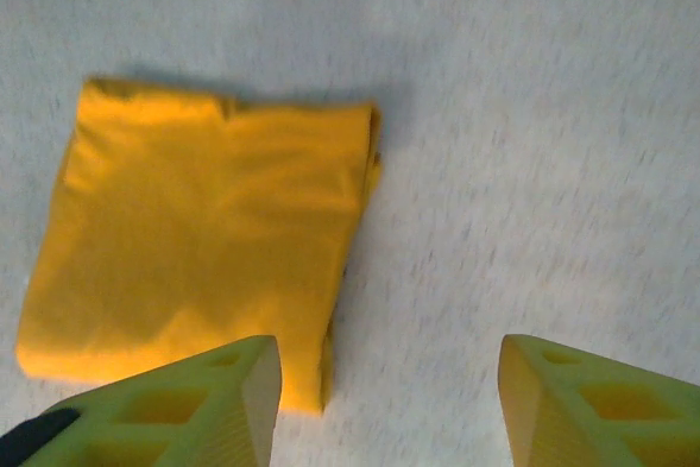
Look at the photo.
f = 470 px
<question>What is the fingertip distance to the cloth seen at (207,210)?
A: 514 mm
B: 275 mm</question>
<answer>B: 275 mm</answer>
